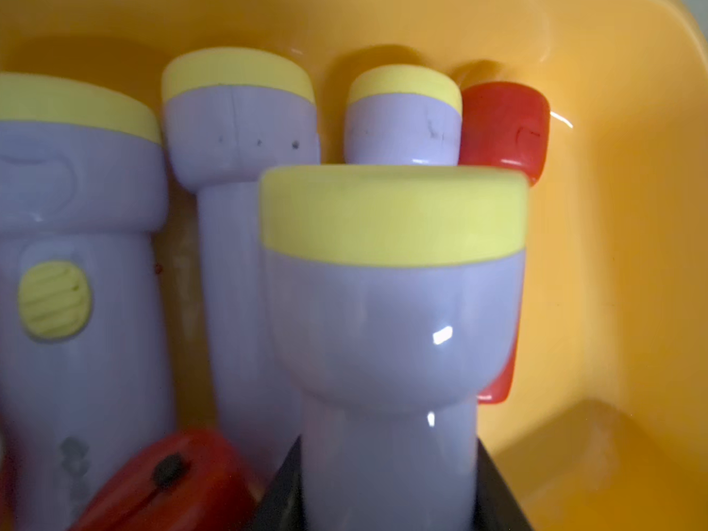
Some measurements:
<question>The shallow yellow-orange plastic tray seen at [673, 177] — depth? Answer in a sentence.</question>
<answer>The shallow yellow-orange plastic tray seen at [673, 177] sits about 6.1 inches away.</answer>
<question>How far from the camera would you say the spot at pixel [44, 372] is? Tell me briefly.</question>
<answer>Roughly 3.5 inches from the viewpoint.</answer>
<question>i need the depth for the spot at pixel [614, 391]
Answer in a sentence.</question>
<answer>It's about 7.8 inches away.</answer>
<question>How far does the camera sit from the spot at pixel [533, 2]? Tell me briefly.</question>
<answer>About 4.7 inches from the camera.</answer>
